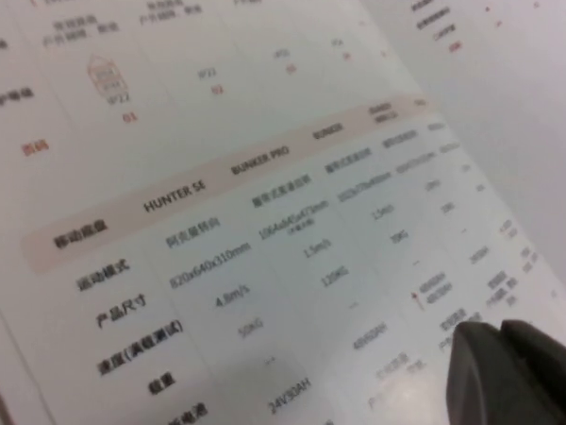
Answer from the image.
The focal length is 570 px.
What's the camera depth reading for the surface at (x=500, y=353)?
9.6 centimetres.

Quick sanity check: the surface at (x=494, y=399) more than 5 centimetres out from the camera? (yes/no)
Yes.

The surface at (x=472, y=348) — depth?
10.0 centimetres.

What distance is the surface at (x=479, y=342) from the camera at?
10.0 centimetres.

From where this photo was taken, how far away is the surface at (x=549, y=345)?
9.9 centimetres.

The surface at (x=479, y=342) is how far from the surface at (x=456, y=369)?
1.3 centimetres.

